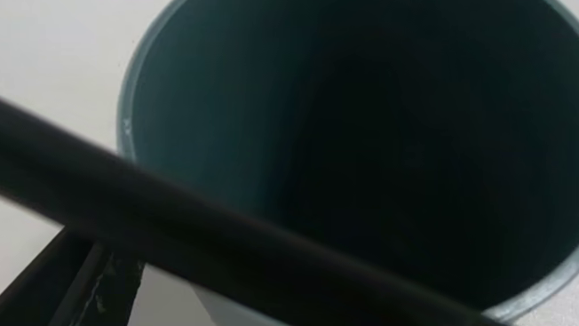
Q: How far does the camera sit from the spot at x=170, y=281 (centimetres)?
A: 17.8cm
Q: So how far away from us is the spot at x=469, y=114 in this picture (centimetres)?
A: 11.6cm
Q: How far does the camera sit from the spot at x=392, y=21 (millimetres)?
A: 109mm
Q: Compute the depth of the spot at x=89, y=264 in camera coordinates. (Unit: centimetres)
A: 8.8cm
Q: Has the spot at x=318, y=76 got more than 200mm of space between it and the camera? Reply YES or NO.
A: NO
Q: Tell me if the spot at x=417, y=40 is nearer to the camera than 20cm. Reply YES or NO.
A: YES
